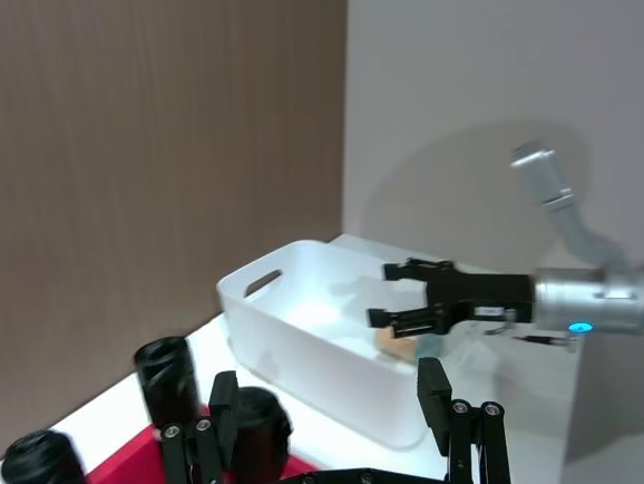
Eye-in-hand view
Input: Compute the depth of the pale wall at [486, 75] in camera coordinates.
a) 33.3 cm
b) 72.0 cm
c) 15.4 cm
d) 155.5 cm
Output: b)
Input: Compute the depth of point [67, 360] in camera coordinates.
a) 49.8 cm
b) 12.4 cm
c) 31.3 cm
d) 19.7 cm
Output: a)
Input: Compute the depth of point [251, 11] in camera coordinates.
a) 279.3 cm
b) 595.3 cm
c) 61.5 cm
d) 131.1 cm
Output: c)
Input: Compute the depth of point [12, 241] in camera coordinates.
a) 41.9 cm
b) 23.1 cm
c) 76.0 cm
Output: a)
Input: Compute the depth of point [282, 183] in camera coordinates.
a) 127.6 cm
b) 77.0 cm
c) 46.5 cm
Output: b)
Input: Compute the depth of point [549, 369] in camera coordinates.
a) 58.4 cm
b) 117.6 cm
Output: a)
